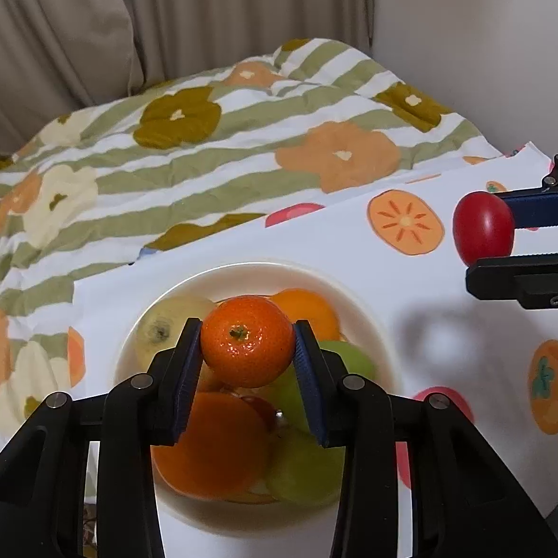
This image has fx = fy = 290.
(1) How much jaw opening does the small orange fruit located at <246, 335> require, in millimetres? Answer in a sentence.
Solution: The estimated width of the small orange fruit located at <246, 335> is 34mm.
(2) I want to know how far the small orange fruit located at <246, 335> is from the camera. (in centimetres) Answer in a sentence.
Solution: The distance between the lens and the small orange fruit located at <246, 335> is 9.7cm.
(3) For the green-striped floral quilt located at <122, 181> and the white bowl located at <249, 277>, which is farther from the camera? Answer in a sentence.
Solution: Of the green-striped floral quilt located at <122, 181> and the white bowl located at <249, 277>, the camera is farther from the green-striped floral quilt.
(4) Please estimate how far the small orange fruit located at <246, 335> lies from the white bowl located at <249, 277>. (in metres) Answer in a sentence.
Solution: The 3D distance between the small orange fruit located at <246, 335> and the white bowl located at <249, 277> comes to 0.124m.
